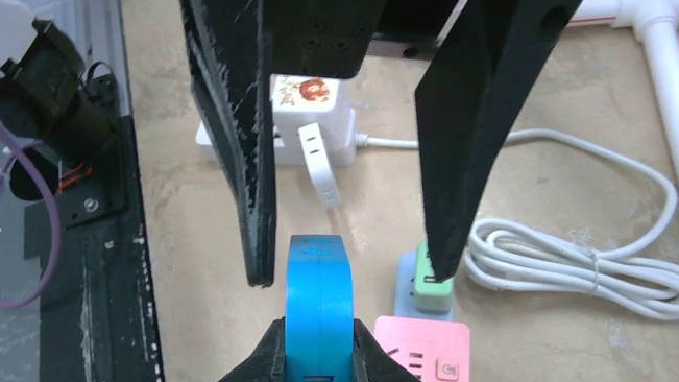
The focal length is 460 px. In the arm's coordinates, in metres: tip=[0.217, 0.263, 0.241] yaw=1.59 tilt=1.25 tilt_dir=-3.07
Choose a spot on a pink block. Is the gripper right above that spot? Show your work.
Pink block: at (427, 345)
Going straight down, the gripper lands at: (320, 318)
Offset right in the picture ≈ 0.041 m
Offset up in the picture ≈ 0.018 m (as if seen from straight overhead; perspective puts the point's pixel below the landing spot)
Picture right, in the arm's axes = (cos(yaw), sin(yaw)) = (cos(1.59), sin(1.59)) = (-0.019, 1.000)
Picture up, in the arm's axes = (-sin(yaw), cos(yaw)) = (-1.000, -0.019)
Move = offset right × picture right + offset up × picture up = 0.041 × (-0.019, 1.000) + 0.018 × (-1.000, -0.019) = (-0.019, 0.041) m
New position = tip + move = (0.217, 0.263) + (-0.019, 0.041) = (0.198, 0.304) m
Distance to move = √((-0.019)² + 0.041²) = 0.045 m
Lined up (within 0.02 m)? 0.045 ≥ 0.02, so no
